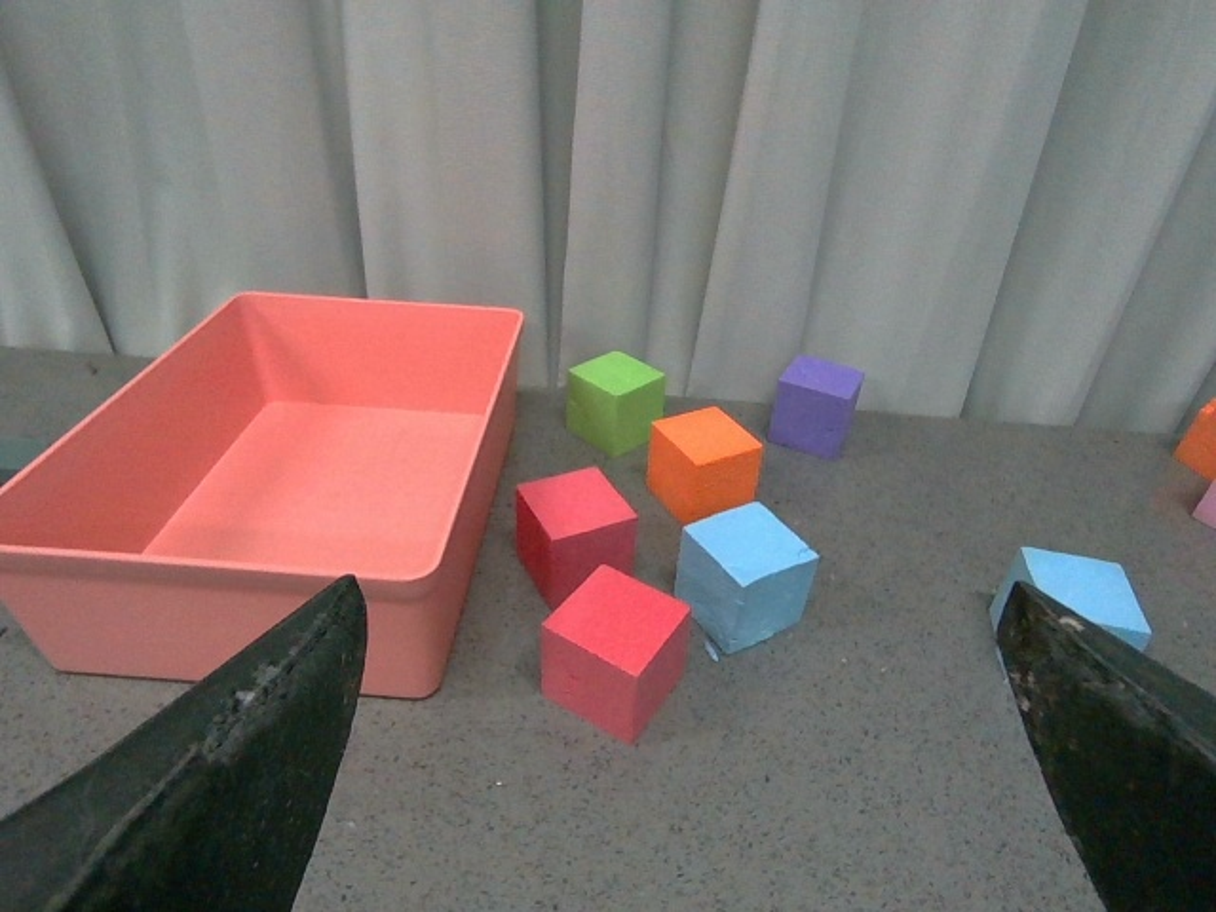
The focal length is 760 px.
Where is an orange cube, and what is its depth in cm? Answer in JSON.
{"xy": [703, 474], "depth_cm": 53.9}
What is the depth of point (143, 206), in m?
0.68
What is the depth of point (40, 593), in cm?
38.0
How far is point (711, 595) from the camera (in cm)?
46.2
